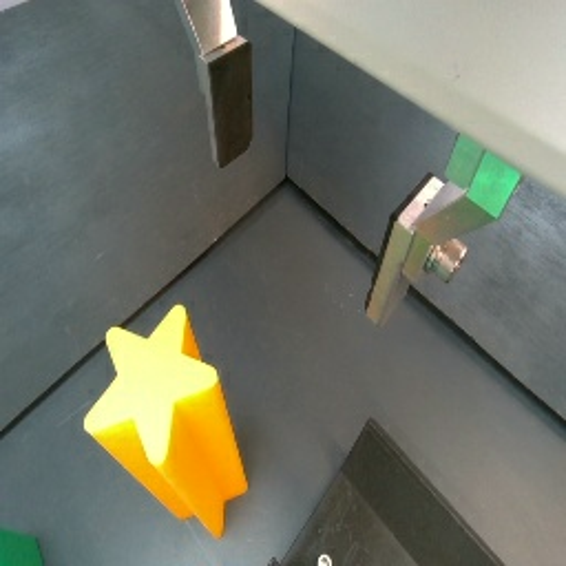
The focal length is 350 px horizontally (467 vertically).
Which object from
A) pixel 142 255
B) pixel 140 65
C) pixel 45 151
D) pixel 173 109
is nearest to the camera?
pixel 45 151

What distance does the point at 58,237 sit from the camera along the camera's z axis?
27.7cm

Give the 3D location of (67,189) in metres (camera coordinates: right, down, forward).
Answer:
(-0.165, -0.057, 0.271)

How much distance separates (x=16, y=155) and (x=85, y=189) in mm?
48

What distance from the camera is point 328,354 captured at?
1.032 ft

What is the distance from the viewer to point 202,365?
0.146 meters

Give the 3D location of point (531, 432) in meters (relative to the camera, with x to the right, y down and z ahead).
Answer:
(0.208, 0.090, 0.280)

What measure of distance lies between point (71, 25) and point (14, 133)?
6.9 cm

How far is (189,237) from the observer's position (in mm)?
352

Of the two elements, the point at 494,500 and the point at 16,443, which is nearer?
the point at 494,500

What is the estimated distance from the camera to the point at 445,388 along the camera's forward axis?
0.298 m

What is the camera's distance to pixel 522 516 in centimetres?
25.3

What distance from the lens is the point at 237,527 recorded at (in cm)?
25.3

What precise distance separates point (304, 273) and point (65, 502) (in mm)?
251

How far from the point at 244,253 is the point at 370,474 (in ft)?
0.666

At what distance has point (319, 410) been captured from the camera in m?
0.292

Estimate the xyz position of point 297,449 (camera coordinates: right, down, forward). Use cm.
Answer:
(1.7, 9.9, 27.7)

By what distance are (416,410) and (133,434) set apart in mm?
231

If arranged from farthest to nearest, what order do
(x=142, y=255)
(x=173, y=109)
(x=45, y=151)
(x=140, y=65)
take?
(x=142, y=255)
(x=173, y=109)
(x=140, y=65)
(x=45, y=151)

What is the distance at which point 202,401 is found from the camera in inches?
5.75

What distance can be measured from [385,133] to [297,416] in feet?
0.676

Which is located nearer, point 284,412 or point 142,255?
point 284,412

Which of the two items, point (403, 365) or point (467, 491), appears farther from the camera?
point (403, 365)
